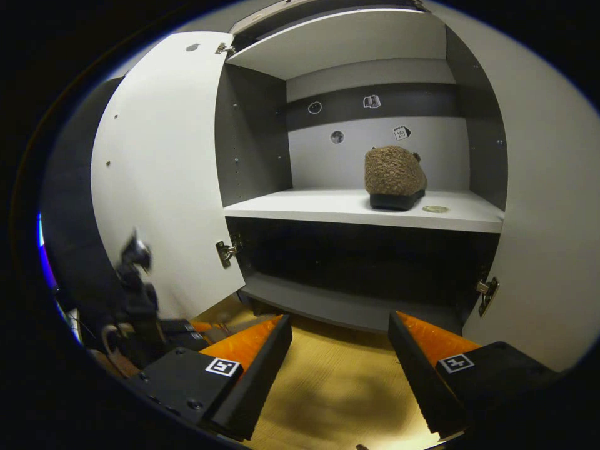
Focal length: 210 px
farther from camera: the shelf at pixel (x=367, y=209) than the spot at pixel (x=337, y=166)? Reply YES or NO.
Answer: NO
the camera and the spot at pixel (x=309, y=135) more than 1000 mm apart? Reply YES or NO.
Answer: NO
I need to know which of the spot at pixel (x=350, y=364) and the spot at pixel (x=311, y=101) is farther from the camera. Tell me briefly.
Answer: Farther: the spot at pixel (x=311, y=101)
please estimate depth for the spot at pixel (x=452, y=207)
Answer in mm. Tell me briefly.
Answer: It's 207 mm away.
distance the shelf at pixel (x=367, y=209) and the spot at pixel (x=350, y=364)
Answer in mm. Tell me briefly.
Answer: roughly 334 mm
